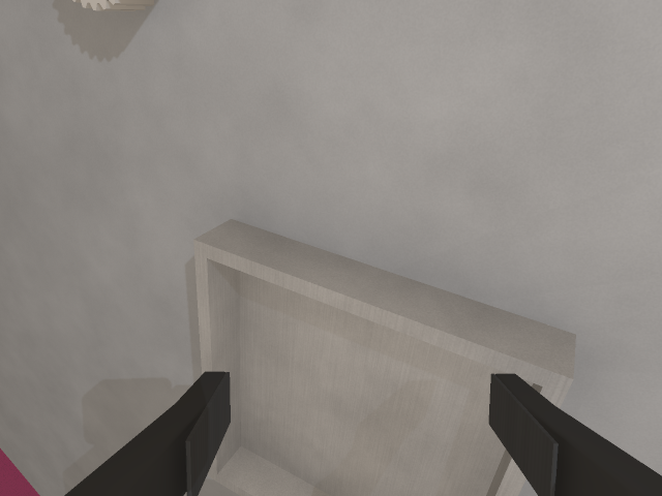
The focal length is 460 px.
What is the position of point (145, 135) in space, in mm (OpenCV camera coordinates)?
(-93, -56, 230)

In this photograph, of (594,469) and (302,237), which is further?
(302,237)

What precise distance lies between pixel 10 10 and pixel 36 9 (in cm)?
2.2

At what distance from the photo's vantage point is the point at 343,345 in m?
0.221

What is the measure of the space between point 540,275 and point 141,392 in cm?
29.1

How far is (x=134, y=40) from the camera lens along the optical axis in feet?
0.685

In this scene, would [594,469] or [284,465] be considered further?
[284,465]

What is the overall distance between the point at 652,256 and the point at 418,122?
3.46 inches

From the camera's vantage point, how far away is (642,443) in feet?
0.571

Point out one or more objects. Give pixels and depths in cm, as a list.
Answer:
- tray (358, 374): 22.4 cm

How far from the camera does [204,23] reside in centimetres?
18.9

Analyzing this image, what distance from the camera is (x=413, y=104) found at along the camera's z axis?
6.41 inches

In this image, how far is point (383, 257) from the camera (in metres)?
0.194

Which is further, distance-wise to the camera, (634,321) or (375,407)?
(375,407)

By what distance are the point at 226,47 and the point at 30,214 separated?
0.209 metres

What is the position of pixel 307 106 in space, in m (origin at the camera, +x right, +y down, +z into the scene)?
(-0.009, -0.056, 0.182)

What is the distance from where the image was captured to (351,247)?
0.655ft

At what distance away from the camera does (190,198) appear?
0.233m
